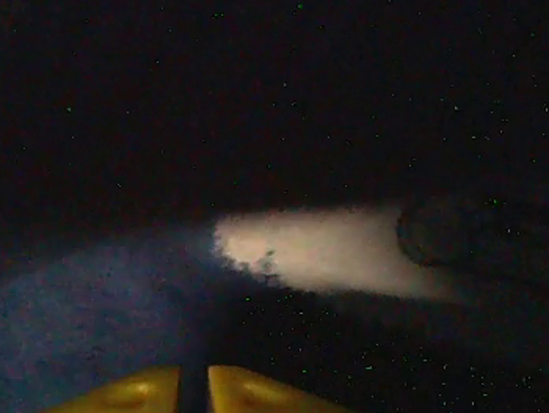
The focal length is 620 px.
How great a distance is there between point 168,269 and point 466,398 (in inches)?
3.10

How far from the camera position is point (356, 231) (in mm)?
169

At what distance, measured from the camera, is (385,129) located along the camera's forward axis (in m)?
0.187

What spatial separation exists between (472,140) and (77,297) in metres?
0.118

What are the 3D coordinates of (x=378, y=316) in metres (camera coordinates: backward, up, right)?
(-0.157, -0.026, 0.025)

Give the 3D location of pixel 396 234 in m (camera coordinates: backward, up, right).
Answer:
(-0.168, -0.007, 0.031)

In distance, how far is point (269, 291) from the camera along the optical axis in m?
0.164

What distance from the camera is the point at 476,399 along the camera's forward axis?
145mm

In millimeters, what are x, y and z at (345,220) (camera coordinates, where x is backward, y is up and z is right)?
(-172, -4, 19)

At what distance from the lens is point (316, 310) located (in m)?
0.160

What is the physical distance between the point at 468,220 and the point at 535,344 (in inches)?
1.32

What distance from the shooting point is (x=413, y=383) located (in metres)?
0.150

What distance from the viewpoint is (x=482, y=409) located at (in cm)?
14.3

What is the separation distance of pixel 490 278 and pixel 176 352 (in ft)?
0.259

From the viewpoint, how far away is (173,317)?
6.29 inches

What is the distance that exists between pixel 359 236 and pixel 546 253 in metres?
0.044

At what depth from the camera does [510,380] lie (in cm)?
14.8

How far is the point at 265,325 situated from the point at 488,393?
0.169 feet
